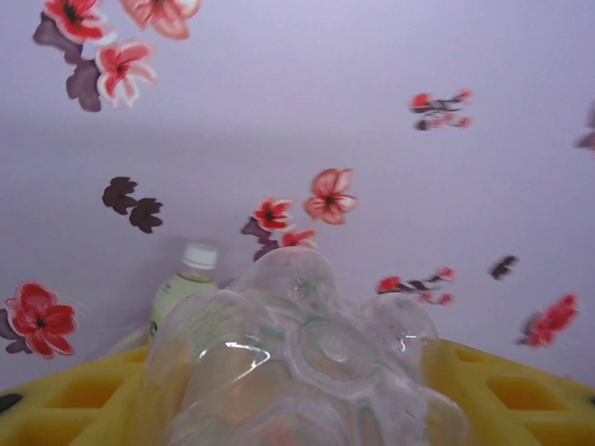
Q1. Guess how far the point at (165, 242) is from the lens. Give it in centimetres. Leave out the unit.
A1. 39

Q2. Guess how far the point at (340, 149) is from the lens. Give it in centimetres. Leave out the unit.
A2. 37

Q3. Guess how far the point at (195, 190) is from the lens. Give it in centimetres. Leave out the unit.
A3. 37

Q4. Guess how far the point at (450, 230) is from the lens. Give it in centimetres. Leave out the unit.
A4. 45

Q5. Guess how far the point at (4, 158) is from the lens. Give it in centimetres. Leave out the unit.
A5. 32

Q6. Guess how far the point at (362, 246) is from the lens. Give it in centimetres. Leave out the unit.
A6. 44

